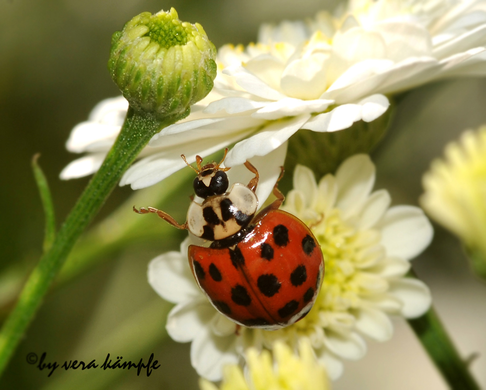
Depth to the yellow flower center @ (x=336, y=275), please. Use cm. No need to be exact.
The yellow flower center @ (x=336, y=275) sits about 4 centimetres away.
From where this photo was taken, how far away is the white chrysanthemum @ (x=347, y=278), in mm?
I'd estimate 37 millimetres.
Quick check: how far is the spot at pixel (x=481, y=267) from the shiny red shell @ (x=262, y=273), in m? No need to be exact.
approx 0.01 metres
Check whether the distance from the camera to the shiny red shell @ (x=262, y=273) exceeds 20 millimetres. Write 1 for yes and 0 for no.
1
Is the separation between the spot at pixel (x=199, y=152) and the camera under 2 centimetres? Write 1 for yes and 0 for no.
0
